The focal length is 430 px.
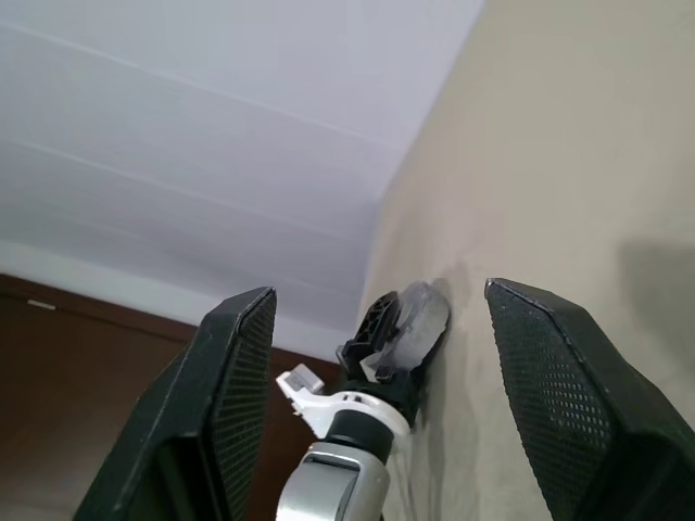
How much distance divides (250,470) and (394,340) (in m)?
0.27

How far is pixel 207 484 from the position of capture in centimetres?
6.1

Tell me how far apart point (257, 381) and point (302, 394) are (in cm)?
28.2

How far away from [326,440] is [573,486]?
0.838ft

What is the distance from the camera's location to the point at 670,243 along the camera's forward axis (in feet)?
0.44

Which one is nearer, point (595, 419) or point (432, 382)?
point (595, 419)

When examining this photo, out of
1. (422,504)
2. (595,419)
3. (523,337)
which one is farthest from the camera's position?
(422,504)

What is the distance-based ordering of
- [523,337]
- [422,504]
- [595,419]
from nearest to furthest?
[595,419] → [523,337] → [422,504]

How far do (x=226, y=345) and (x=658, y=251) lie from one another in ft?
0.46

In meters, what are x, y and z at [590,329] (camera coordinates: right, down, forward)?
(0.042, 0.012, 0.072)

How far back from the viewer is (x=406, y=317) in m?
0.34

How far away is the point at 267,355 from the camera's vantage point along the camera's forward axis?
91 mm

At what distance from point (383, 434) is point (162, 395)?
0.27 meters

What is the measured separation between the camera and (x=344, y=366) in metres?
0.36

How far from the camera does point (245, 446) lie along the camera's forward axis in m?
0.07

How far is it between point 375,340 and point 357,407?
56mm

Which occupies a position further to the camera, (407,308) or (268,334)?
(407,308)

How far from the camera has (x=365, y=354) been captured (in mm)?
345

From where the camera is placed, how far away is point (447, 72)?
0.63m

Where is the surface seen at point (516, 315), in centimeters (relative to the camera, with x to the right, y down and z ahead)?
(3.6, 1.2, 8.8)

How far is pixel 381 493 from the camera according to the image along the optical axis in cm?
27.0

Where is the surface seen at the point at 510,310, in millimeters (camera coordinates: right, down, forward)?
(36, 11, 91)

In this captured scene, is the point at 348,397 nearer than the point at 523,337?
No
